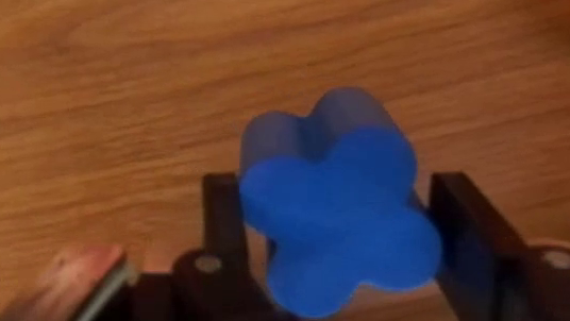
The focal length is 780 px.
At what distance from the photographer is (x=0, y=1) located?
24.8cm

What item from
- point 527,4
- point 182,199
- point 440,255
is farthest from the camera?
point 182,199

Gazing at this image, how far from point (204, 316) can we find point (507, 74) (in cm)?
17.8

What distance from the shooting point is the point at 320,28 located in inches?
9.94

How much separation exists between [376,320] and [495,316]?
154mm

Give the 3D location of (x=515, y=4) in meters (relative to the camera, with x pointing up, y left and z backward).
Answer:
(0.049, -0.071, -0.250)

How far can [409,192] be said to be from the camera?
0.157 meters

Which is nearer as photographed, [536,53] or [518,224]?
[536,53]

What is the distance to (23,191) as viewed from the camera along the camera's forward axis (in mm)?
273

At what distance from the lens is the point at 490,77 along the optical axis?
259mm

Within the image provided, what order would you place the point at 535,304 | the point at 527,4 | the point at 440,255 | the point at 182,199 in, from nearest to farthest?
1. the point at 535,304
2. the point at 440,255
3. the point at 527,4
4. the point at 182,199

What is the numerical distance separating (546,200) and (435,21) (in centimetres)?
7.4

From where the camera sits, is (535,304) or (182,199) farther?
(182,199)

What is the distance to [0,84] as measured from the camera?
25.8 centimetres

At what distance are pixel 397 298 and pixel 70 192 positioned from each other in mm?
123

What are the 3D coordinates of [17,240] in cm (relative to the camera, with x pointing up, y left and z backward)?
(-3.0, 9.9, -28.0)

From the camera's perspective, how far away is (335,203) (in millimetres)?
156

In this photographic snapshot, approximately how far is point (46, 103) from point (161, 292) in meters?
0.154

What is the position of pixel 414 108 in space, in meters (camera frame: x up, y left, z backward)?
(0.017, -0.042, -0.263)

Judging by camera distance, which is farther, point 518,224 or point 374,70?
point 518,224

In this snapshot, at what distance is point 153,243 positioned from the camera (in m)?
0.280

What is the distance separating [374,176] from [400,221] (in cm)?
1.0

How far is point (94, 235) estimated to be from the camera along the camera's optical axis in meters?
0.279
